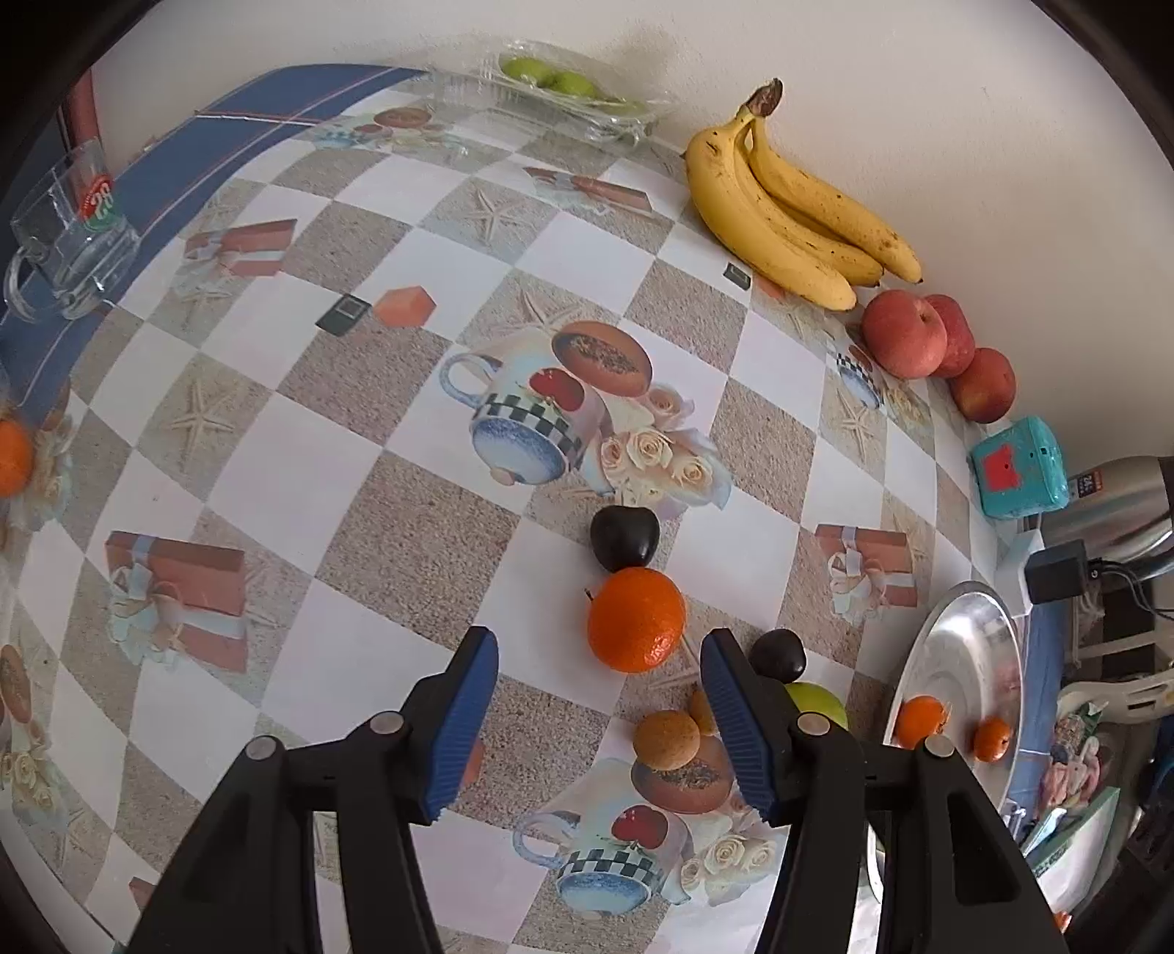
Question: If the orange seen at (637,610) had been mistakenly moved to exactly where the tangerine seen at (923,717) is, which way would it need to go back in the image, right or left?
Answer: Left.

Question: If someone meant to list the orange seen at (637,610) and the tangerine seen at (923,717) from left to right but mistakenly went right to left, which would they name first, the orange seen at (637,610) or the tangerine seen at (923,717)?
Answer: The tangerine.

